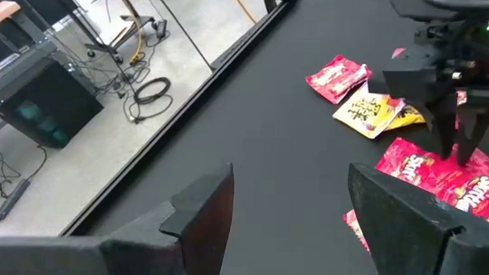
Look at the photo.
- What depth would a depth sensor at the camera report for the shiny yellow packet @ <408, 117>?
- Its depth is about 374 millimetres.
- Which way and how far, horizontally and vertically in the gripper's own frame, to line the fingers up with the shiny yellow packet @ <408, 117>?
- The sideways and vertical offset from the gripper's axis to the shiny yellow packet @ <408, 117> is 176 millimetres right and 58 millimetres down.
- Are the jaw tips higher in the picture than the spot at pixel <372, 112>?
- No.
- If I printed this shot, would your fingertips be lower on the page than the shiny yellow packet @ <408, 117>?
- Yes.
